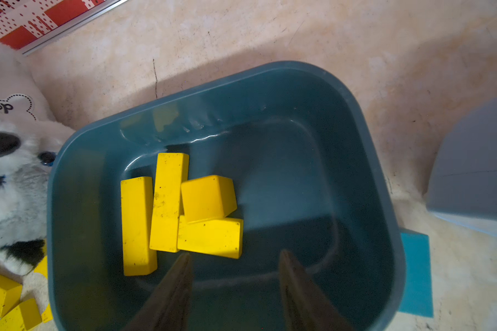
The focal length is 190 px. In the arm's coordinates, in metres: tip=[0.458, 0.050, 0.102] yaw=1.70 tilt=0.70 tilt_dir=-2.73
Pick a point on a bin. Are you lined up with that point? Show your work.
Bin: at (369, 143)
Spot straight below the gripper: (255, 239)
Offset right in the image ≈ 0.076 m
Offset up in the image ≈ 0.063 m
Image right, in the arm's axes = (cos(yaw), sin(yaw)) = (cos(1.70), sin(1.70)) = (-0.129, 0.992)
Image up, in the arm's axes = (-sin(yaw), cos(yaw)) = (-0.992, -0.129)
Move = offset right * image right + offset up * image up = 0.076 * (-0.129, 0.992) + 0.063 * (-0.992, -0.129) = (-0.072, 0.067) m
Target = tip + move = (0.458, 0.050) + (-0.072, 0.067) = (0.386, 0.117) m
Distance to move = sqrt((-0.072)^2 + 0.067^2) = 0.098 m
Lined up (within 0.02 m)? 0.098 >= 0.02, so no
